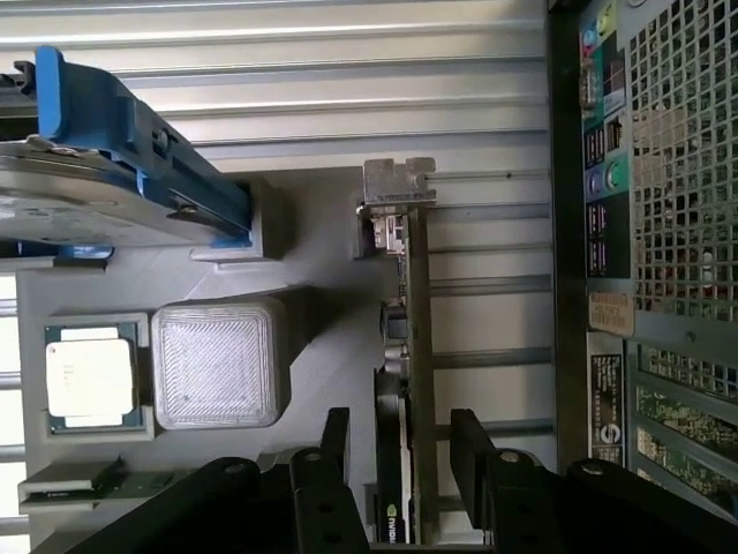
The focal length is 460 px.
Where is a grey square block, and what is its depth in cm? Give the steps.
Pixel: (220, 364)
Edges: (219, 299), (226, 428)
Size in the image = sqrt((226 - 219)^2 + (428 - 299)^2) = 129 px
True size ≈ 2.9 cm
Distance from the camera = focal length * true size / size in the image = 460 * 2.9 / 129 = 10.3 cm
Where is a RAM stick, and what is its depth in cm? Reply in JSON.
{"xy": [129, 486], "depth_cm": 22.6}
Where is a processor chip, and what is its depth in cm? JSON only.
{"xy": [91, 374], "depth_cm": 22.3}
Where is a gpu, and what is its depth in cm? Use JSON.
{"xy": [404, 335], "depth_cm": 16.8}
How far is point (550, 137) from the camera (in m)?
0.227
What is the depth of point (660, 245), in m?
0.169
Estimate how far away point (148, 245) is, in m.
0.229
